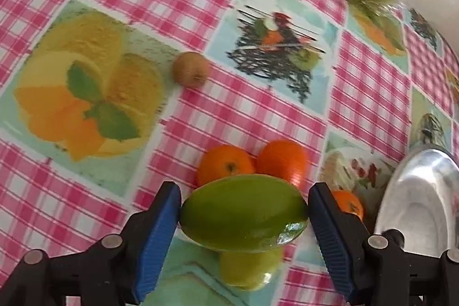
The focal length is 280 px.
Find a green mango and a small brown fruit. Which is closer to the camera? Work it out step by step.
Green mango: pixel (237, 213), depth ≈ 10.3 cm
Small brown fruit: pixel (191, 69), depth ≈ 18.1 cm
Depths: 10.3 < 18.1
Answer: green mango
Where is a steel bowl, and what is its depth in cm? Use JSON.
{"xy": [427, 202], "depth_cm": 26.6}
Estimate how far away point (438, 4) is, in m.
0.39
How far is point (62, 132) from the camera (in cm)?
15.4
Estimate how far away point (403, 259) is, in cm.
6.2
